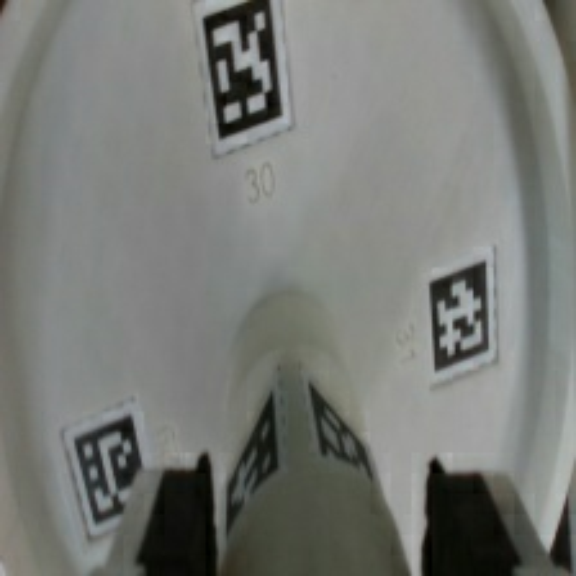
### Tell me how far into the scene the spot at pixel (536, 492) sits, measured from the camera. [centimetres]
around 15.0 cm

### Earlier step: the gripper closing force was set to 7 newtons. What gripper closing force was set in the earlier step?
The gripper closing force was set to 7 newtons.

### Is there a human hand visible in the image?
No, there is not.

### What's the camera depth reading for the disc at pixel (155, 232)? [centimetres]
around 12.8 cm

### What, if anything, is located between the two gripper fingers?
A pale, rounded post with black-and-white markers

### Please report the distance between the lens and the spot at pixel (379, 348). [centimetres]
around 14.3 cm

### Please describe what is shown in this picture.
A wrist-mounted camera looks down on a large, pale round surface bearing black-and-white square markers, with a rounded post in the lower centre between two dark gripper fingertips.

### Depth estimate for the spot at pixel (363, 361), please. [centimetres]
around 14.3 cm

